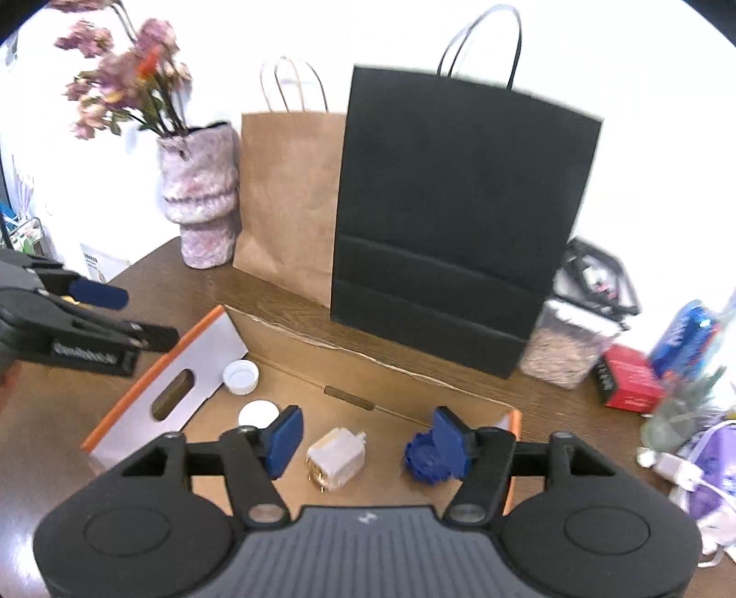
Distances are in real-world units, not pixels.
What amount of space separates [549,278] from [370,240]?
20.1 cm

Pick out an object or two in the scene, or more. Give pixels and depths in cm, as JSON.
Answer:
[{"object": "black paper bag", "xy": [460, 220], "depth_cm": 32.5}, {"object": "white plug adapter", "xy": [336, 457], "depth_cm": 27.5}, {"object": "brown paper bag", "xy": [290, 198], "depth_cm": 43.3}, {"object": "seed jar", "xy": [565, 345], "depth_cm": 36.5}, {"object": "blue cap", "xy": [426, 457], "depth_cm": 30.4}, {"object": "flat lid", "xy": [258, 413], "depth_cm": 32.5}]

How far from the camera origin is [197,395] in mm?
330

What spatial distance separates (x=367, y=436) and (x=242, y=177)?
422mm

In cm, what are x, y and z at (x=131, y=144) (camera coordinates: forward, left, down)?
(56.9, 55.7, -44.2)

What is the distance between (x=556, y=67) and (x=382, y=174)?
0.253m

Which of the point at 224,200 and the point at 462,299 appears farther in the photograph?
the point at 224,200

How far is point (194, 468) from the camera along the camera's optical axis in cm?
8.3

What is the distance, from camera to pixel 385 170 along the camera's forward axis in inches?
12.81

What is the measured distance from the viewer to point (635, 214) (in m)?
0.318

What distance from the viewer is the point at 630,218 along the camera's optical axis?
32.4cm

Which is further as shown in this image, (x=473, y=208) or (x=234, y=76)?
(x=234, y=76)

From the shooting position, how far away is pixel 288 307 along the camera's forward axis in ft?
1.581

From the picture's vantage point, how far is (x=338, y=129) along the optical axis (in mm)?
358

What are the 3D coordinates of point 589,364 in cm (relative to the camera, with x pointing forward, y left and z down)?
(36.7, -27.9, 4.1)

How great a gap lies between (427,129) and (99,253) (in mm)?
1177

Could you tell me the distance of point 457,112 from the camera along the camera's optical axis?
262 mm

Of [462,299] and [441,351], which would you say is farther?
[441,351]
